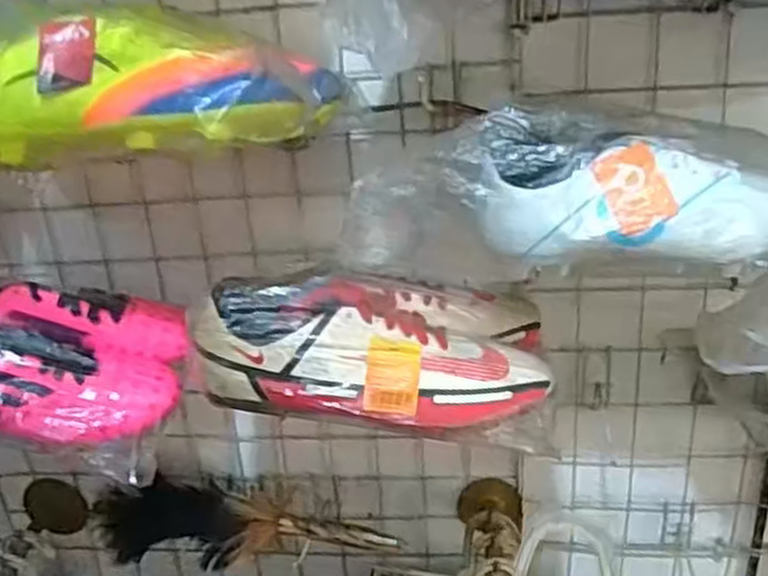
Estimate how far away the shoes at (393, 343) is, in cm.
65.1
